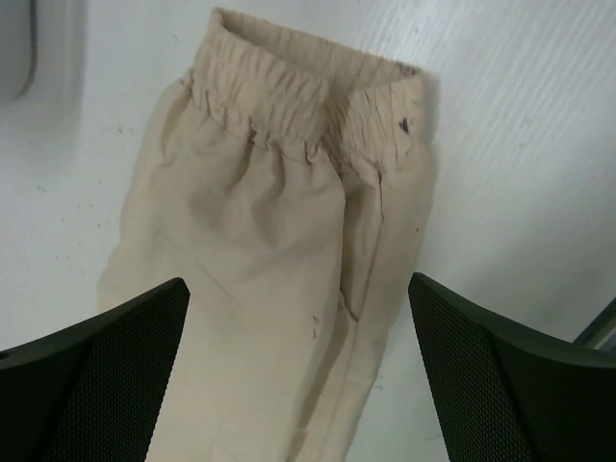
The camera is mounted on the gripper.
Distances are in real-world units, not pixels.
The vector from the spot at (224, 59) to the spot at (167, 33) has a length of 2.5 inches.
The actual distance between the spot at (84, 323) and the spot at (106, 62) is close to 10.7 inches.
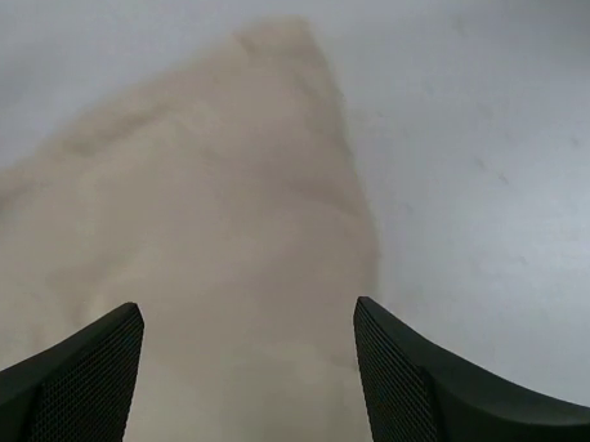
The vector from the spot at (166, 320) to the spot at (362, 79) has a length of 8.2 inches.
The actual distance between the spot at (394, 245) and the spot at (47, 99) is close to 13.9 inches.
